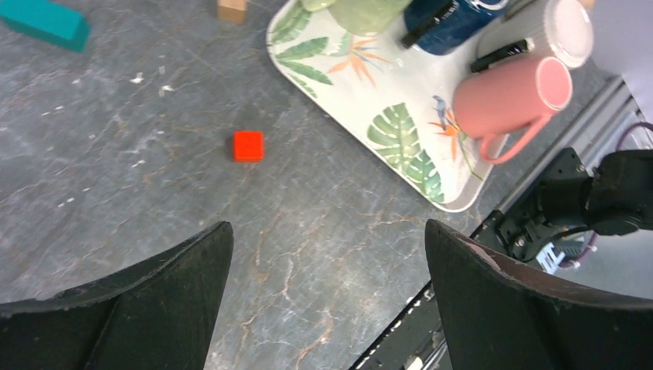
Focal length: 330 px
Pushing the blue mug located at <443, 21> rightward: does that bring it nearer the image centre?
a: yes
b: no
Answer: b
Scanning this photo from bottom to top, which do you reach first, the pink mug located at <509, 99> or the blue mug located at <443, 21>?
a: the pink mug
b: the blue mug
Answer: a
